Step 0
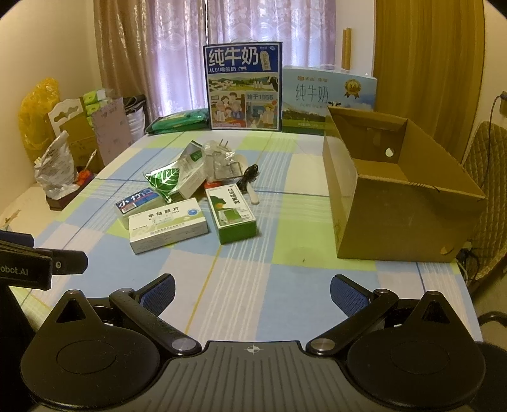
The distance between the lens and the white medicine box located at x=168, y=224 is 34.4 centimeters.
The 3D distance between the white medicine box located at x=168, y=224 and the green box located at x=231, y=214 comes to 9.8 centimeters.
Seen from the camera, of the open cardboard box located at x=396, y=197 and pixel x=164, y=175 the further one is pixel x=164, y=175.
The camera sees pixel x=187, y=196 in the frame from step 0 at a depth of 40.8 centimeters.
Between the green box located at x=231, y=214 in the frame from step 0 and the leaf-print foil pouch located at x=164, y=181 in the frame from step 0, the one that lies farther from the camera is the leaf-print foil pouch.
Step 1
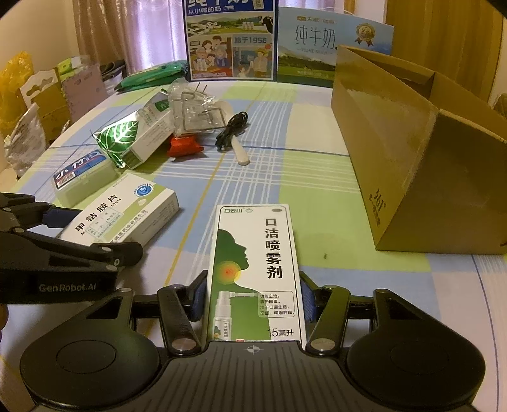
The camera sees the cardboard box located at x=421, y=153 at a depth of 11.6 centimeters.
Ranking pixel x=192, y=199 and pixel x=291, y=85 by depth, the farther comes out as pixel x=291, y=85.
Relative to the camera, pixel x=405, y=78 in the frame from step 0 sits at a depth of 58.5 centimeters.
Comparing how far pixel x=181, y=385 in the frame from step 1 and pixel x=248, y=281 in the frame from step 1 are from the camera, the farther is pixel x=248, y=281 in the frame from step 1.
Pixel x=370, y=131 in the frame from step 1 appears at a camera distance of 20.2 centimeters.
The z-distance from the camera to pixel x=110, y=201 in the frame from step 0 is 44.6 centimeters.
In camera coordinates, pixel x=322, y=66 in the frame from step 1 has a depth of 46.1 centimeters.
